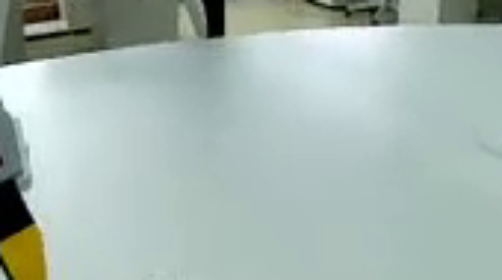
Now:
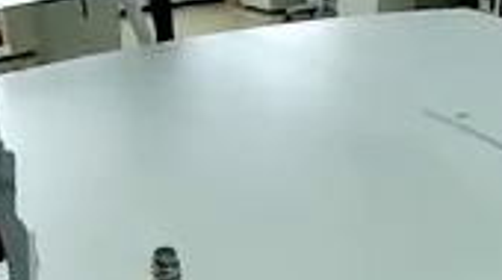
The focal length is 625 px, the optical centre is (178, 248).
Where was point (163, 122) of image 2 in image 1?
[198, 127]
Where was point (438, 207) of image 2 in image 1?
[471, 249]
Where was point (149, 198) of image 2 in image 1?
[170, 212]
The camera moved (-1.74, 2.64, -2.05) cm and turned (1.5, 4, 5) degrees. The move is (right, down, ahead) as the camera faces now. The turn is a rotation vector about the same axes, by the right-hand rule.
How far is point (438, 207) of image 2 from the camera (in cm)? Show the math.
In image 1: (471, 249)
Lens distortion: too large to triangulate
Estimated depth ≈ 45.4 cm
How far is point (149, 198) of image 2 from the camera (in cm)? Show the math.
In image 1: (170, 212)
Lens distortion: small
Corrected for the turn = (170, 212) rotated by (-1.5, -4, -5) degrees = (124, 231)
Shift in y = 231 − 198 = 33 px
Pixels from centre = 231 − 248 = -17 px
Depth = (focal length × move down − pixels from centre × move ahead) / shift = (625 × 2.64 − (-17) × (-2.05)) / 33 = (1650 − 34.85) / 33 = 1615.15 / 33 = 48.9 cm
